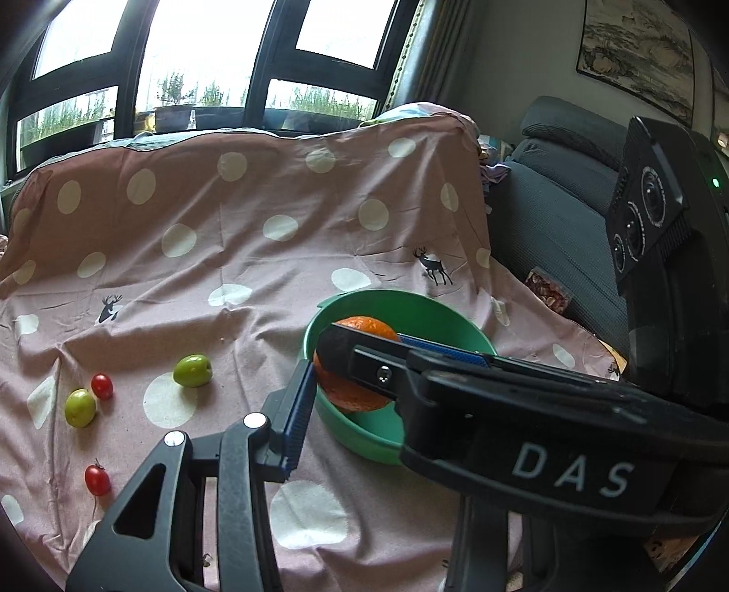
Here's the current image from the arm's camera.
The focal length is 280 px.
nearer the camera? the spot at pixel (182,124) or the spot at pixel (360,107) The spot at pixel (182,124)
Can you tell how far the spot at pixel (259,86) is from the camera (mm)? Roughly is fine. 854 millimeters
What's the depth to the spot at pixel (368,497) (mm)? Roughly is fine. 202 millimeters
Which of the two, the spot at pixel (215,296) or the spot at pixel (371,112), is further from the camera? The spot at pixel (371,112)
